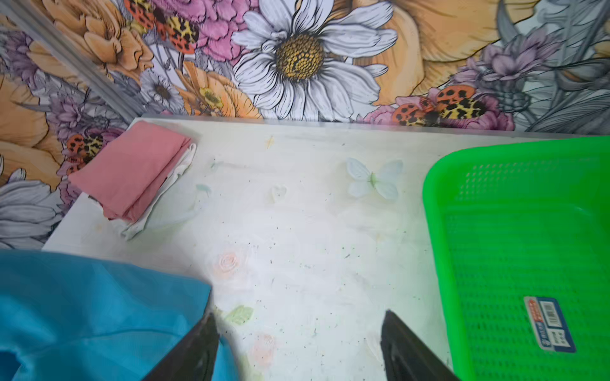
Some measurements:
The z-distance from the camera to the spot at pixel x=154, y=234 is 18.5 in.
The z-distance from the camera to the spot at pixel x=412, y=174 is 15.1 in.
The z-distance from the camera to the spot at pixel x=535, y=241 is 11.7 in.
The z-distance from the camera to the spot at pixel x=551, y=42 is 11.2 in.
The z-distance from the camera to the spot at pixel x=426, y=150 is 15.7 in.
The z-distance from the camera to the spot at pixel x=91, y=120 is 25.2 in.
